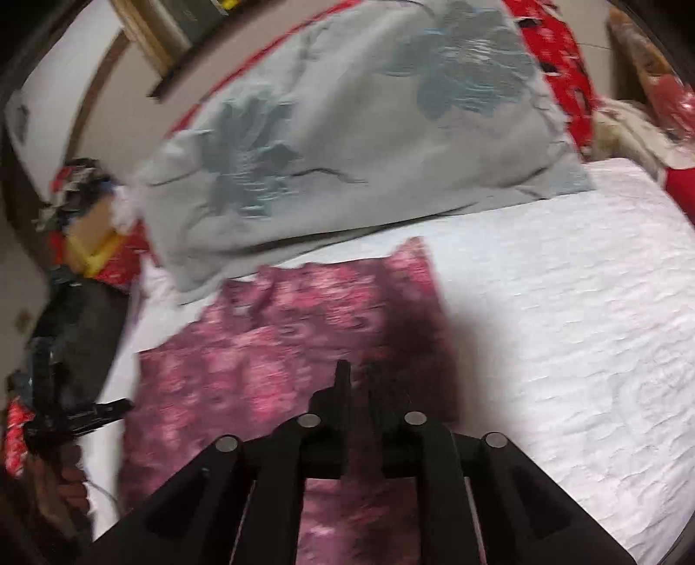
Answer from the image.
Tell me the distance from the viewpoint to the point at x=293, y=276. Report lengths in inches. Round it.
10 inches
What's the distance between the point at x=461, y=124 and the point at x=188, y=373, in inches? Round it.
14 inches
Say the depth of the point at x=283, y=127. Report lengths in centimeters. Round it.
22 centimeters
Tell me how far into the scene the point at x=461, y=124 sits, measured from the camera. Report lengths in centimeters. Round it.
18 centimeters
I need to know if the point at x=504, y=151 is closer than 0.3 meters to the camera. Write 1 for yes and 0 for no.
1
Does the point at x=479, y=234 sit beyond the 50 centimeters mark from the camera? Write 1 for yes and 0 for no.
0
